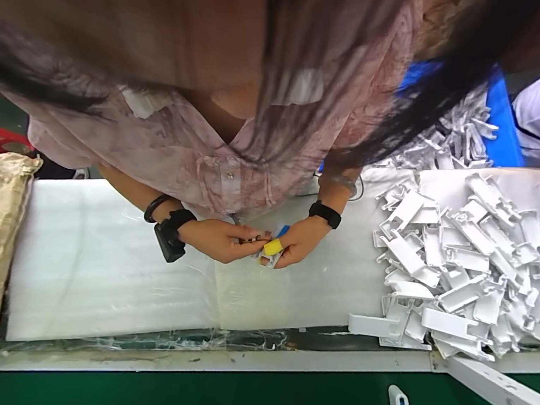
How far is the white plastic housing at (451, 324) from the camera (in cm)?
48.2
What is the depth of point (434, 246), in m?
0.52
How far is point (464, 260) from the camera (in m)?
0.49
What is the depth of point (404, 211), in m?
0.53
